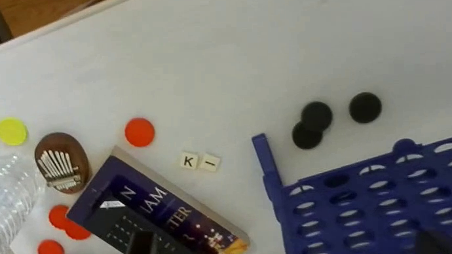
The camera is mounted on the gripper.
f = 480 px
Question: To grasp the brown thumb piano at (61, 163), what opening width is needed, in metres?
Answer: 0.053 m

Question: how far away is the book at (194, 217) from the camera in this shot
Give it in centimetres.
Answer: 54.8 cm

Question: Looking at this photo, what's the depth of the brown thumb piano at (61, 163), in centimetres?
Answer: 52.5 cm

